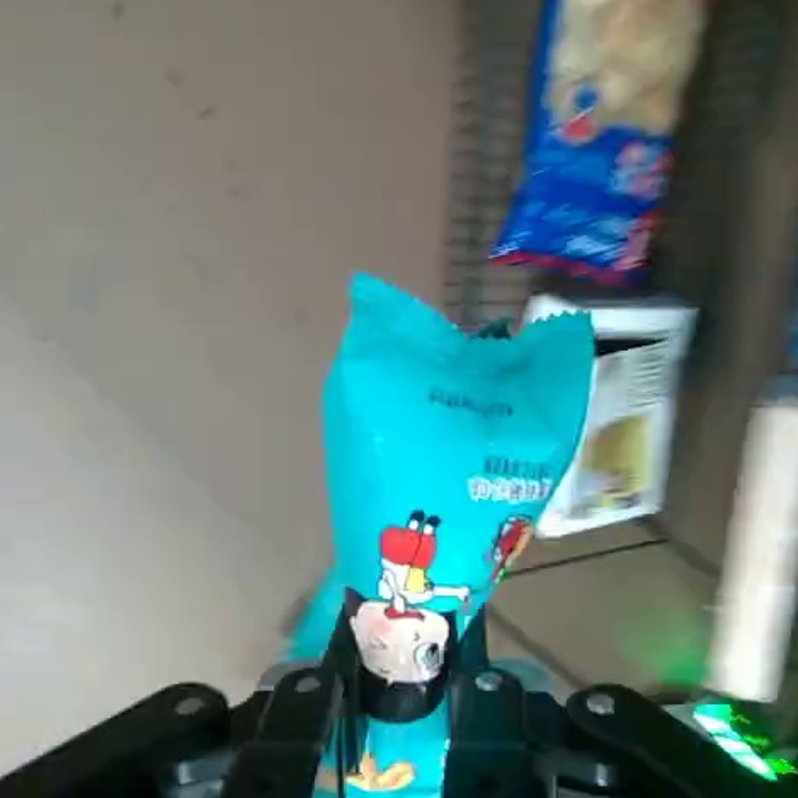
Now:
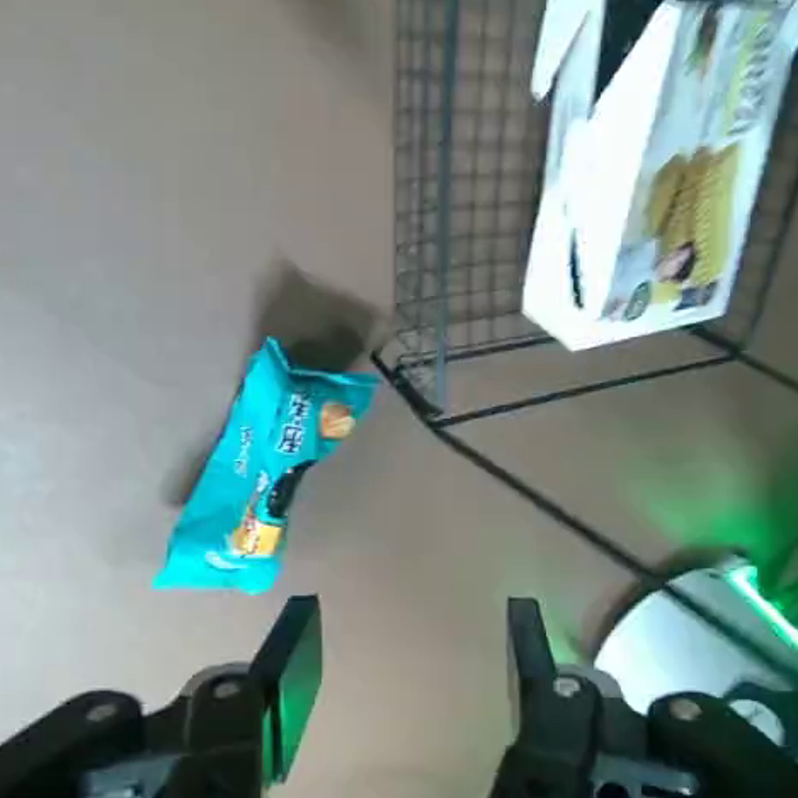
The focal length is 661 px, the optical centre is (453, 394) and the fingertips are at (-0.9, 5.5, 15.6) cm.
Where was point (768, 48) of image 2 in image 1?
[660, 360]
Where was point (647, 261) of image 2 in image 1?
[594, 482]
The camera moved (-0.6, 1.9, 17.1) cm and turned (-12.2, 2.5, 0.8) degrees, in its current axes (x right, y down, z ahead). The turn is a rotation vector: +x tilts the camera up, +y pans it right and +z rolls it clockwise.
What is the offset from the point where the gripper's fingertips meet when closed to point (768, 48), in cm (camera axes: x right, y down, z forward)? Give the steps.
Same point in image 1: (660, 360)
Lens distortion: small
With the camera's turn undone = (660, 360) rotated by (12.2, -2.5, -0.8) degrees = (634, 214)
Parallax in y = 214 - 48 = 166 px
Pixels from centre = 214 - 394 = -180 px
Depth = (focal length * move down - pixels from centre * move ahead) / parallax = (661 * 1.9 - (-180) * 17.1) / 166 = (1255.9 - (-3078)) / 166 = 4333.9 / 166 = 26.1 cm
Right of the camera: about 12.6 cm
Down from the camera: about -13.8 cm
Offset = (right, down, depth) - fingertips = (12.6, -13.8, 26.1) - (-0.9, 5.5, 15.6) = (13.5, -19.3, 10.5) cm
Would closing now pinch that exact spot? no
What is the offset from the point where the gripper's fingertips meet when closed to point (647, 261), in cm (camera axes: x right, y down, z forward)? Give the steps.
Same point in image 1: (594, 482)
Lens distortion: small
With the camera's turn undone = (594, 482) rotated by (12.2, -2.5, -0.8) degrees = (564, 339)
Parallax in x = 564 - 647 = -83 px
Pixels from centre = 564 - 453 = 111 px
Depth = (focal length * move right - pixels from centre * move ahead) / parallax = (661 * (-0.6) - 111 * 17.1) / (-83) = (-396.6 - 1898.1) / (-83) = -2294.7 / (-83) = 27.6 cm
Right of the camera = (x - centre x) * depth / focal length = (647 - 453) * 27.6 / 661 = 8.1 cm
Down from the camera = (y - centre y) * depth / focal length = (261 - 394) * 27.6 / 661 = -5.6 cm
Offset = (right, down, depth) - fingertips = (8.1, -5.6, 27.6) - (-0.9, 5.5, 15.6) = (9.0, -11.1, 12.0) cm
Would closing now pinch that exact spot? no
